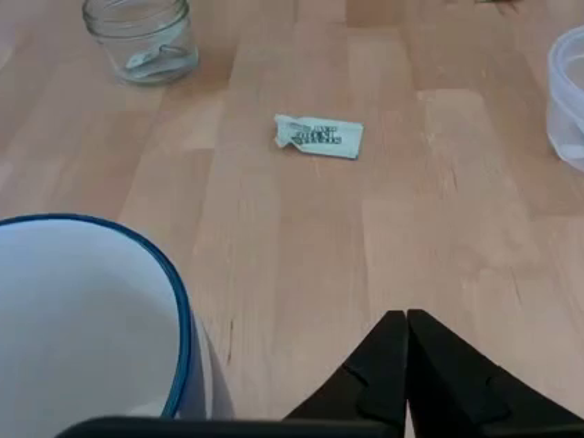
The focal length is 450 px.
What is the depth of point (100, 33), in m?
0.30
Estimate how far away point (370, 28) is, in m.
0.39
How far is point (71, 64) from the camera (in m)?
0.36
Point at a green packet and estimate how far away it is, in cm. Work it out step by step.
Pixel: (327, 137)
Endpoints: (276, 131), (360, 141)
Apparent size = √((360 - 276)² + (141 - 131)²) = 85 px
Real size ≈ 5.6 cm
Depth = focal length · real size / apparent size = 450 · 5.6 / 85 = 29.6 cm
